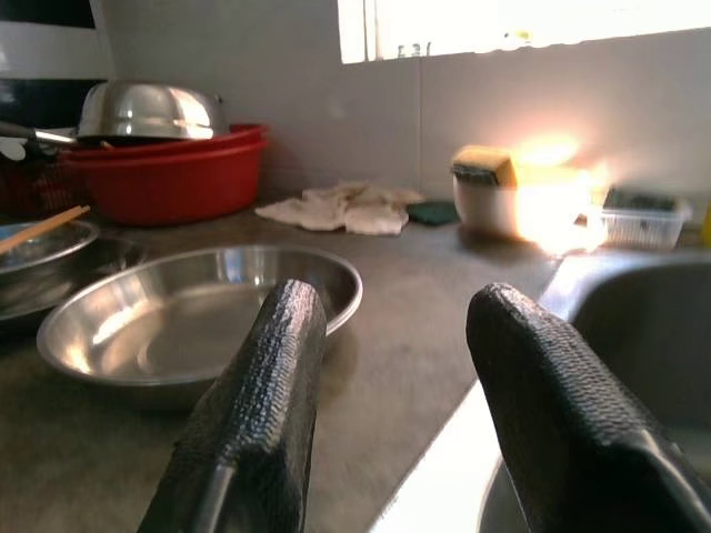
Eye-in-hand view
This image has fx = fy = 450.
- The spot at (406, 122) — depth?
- ~61.6 centimetres
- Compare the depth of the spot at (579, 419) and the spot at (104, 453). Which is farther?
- The spot at (104, 453)
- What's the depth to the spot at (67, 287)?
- ~33.7 centimetres
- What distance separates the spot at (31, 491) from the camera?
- ~18.4 centimetres
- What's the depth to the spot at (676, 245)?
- ~40.7 centimetres
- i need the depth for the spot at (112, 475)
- ~18.9 centimetres
